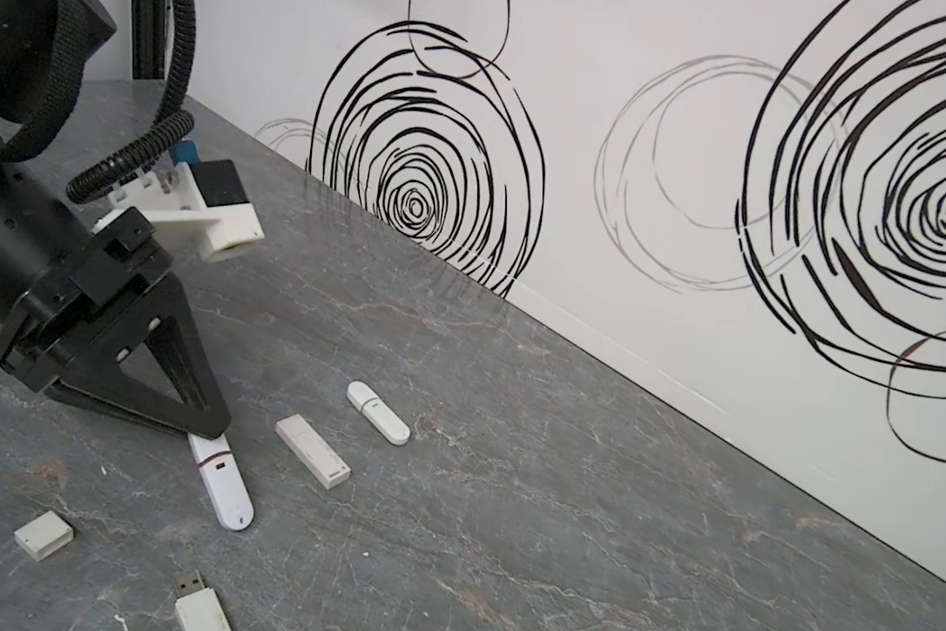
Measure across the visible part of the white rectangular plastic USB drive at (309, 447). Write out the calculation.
Physical span ≈ 5.6 cm
Edges: (285, 419), (340, 482)
Span in the image = √((340 - 285)² + (482 - 419)²) = 84 px
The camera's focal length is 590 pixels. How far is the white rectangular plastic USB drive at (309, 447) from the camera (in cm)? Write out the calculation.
Distance from the camera = focal length · physical span / span in the image = 590 · 5.6 / 84 = 39.3 cm
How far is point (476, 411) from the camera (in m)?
0.467
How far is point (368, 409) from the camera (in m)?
0.417
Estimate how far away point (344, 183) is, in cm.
72.7
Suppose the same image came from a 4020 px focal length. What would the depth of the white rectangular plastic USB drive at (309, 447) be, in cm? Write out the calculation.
Distance from the camera = focal length · physical span / span in the image = 4020 · 5.6 / 84 = 268.0 cm
